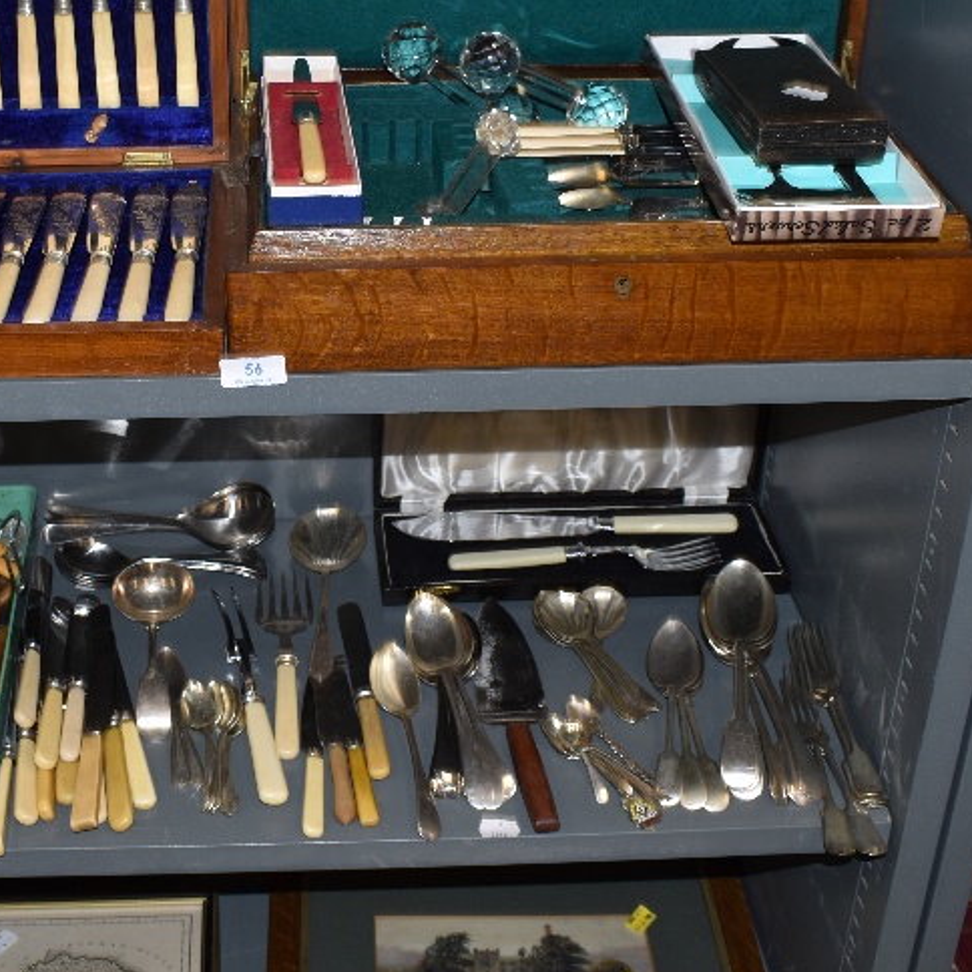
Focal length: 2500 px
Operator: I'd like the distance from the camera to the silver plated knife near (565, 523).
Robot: Estimated at 6.7 ft.
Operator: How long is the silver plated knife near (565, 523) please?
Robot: It measures roughly 0.9 ft.
